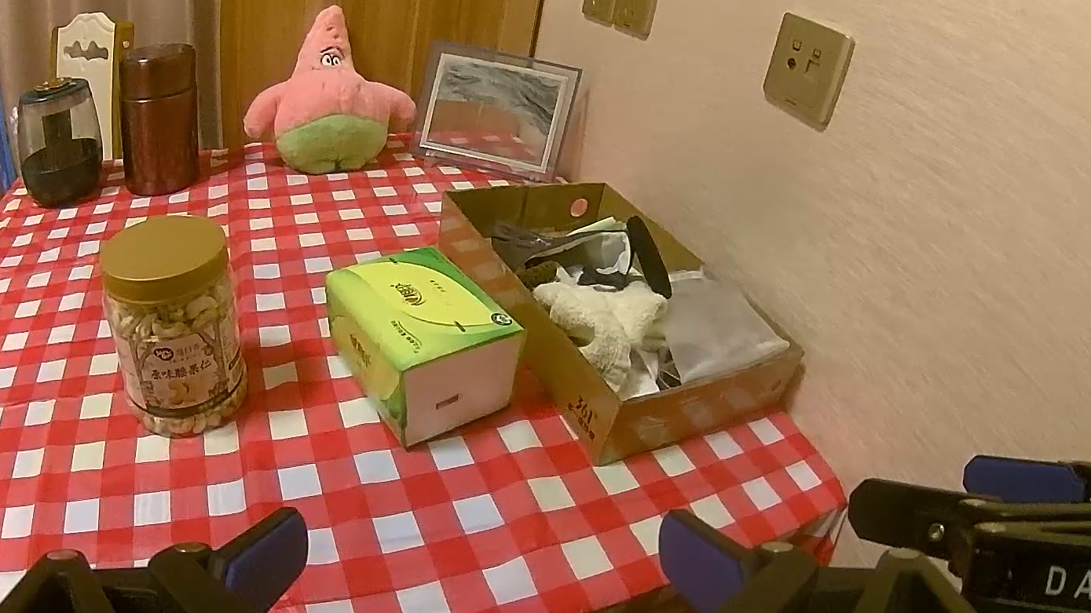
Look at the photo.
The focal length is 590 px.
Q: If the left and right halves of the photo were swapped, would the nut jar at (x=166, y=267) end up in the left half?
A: No
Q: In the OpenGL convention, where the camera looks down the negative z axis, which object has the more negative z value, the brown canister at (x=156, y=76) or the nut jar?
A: The brown canister
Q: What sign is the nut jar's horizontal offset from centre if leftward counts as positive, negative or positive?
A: Positive
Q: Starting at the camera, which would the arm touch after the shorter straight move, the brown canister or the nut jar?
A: The nut jar
